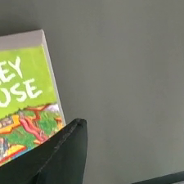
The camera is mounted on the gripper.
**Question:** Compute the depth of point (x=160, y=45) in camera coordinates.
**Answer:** 28.9 cm.

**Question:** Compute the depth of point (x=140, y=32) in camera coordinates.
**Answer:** 27.9 cm.

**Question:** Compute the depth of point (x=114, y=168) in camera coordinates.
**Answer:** 35.6 cm.

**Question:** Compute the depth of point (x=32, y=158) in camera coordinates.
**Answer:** 10.1 cm.

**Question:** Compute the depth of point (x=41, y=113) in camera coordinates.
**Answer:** 27.3 cm.

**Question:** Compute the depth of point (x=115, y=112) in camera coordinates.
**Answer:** 31.9 cm.

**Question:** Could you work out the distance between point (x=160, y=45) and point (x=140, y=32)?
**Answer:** 2.4 cm.

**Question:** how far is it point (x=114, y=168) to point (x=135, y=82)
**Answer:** 10.7 cm.

